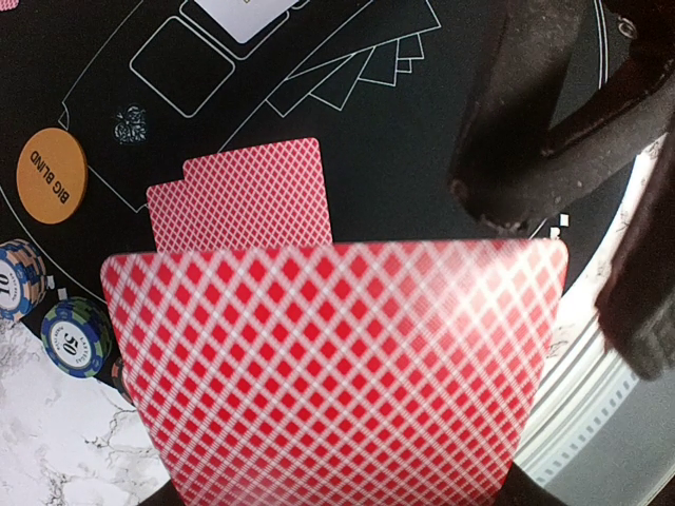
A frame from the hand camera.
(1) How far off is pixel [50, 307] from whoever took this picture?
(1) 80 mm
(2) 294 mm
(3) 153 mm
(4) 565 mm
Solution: 3
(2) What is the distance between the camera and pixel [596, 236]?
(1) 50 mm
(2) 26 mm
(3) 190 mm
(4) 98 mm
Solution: 3
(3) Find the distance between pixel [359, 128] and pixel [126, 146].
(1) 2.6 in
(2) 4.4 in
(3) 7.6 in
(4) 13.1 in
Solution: 2
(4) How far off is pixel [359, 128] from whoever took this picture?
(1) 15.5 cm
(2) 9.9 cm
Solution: 1
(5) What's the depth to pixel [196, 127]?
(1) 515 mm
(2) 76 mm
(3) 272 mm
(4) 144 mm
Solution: 4
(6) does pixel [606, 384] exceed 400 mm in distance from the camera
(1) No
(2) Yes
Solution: 1
